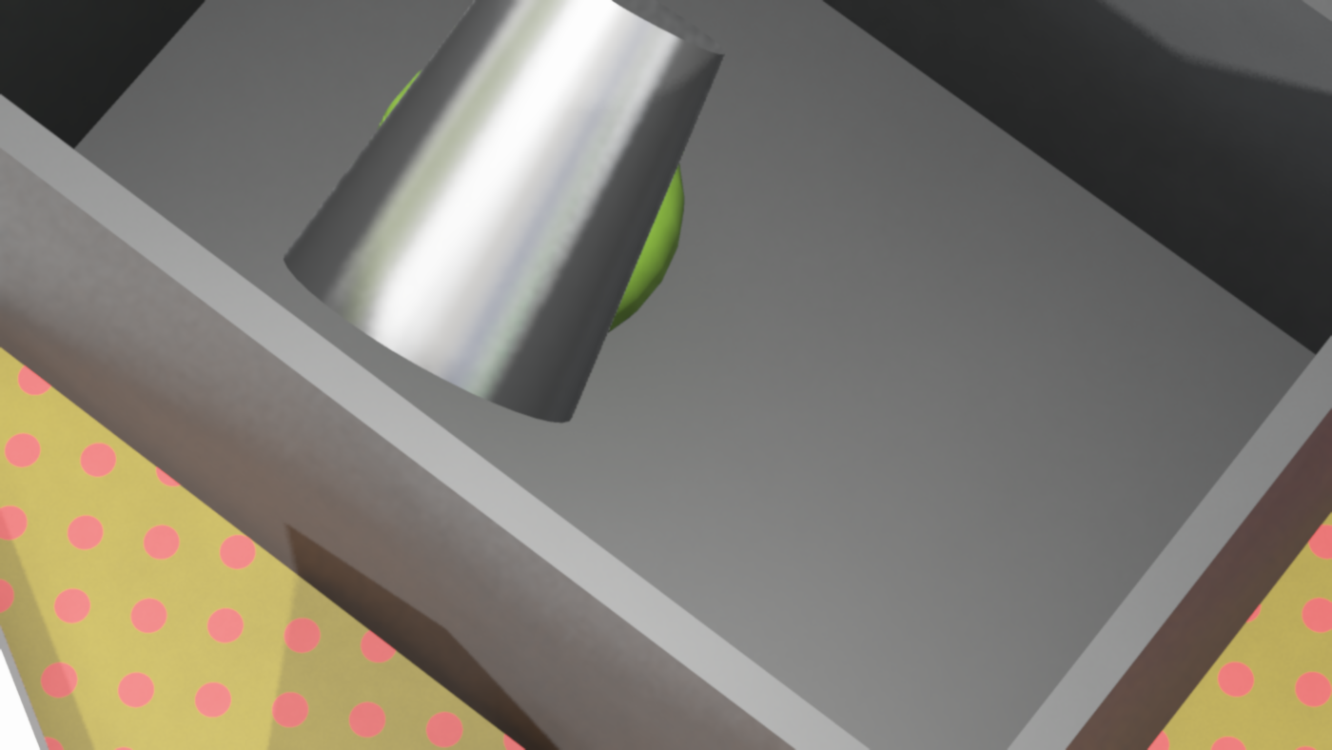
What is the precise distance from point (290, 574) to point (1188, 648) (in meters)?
0.221

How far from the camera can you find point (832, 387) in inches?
45.63

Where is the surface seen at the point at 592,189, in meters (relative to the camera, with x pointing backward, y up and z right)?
(-1.037, 0.039, -0.016)

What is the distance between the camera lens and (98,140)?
117.8cm

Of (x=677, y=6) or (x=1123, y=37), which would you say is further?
(x=677, y=6)

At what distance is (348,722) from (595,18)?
0.196 metres

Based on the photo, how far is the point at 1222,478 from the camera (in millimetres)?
977

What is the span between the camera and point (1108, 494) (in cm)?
115.1

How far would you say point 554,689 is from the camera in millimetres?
1060

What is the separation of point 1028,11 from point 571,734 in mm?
194

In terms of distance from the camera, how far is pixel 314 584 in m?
1.142

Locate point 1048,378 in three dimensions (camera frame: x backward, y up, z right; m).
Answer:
(-1.160, -0.001, 0.091)

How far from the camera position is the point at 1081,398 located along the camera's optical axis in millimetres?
1159

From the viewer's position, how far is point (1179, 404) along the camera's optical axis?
1.158 meters

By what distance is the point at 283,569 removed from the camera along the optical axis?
1.146 metres

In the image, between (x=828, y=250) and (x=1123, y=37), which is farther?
(x=828, y=250)

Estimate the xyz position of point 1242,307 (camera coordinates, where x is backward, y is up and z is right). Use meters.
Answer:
(-1.166, 0.016, 0.137)

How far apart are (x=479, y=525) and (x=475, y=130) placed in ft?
0.315

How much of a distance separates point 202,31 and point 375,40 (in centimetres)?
4.2

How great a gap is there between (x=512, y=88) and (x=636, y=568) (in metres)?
0.155

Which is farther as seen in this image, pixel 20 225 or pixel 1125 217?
pixel 1125 217
